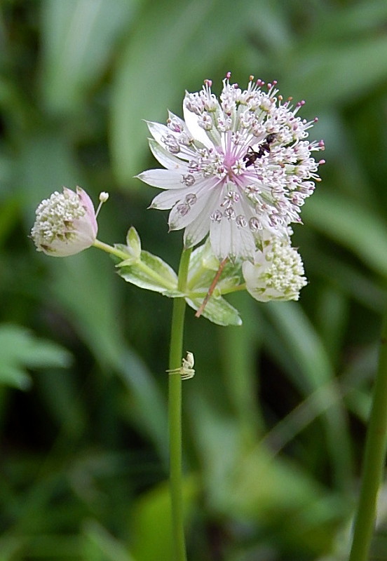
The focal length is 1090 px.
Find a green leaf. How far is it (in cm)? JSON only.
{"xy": [150, 274], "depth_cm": 17.4}
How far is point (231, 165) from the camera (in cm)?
17.2
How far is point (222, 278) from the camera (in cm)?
17.9
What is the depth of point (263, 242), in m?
0.174
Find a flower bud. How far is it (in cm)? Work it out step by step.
Location: (65, 224)
Edges: (44, 252), (86, 193)
Span in the image = sqrt((86 - 44)**2 + (252 - 193)**2) = 72 px
Actual span ~ 1.2 cm
Depth = focal length * actual span / span in the image = 1090 * 1.2 / 72 = 18.2 cm
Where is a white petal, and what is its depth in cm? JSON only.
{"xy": [201, 221], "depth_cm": 16.8}
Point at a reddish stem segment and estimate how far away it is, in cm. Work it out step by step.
Location: (212, 287)
Edges: (197, 317), (226, 257)
Span in the image = sqrt((226 - 197)**2 + (317 - 257)**2) = 67 px
Actual span ~ 1.1 cm
Depth = focal length * actual span / span in the image = 1090 * 1.1 / 67 = 17.9 cm
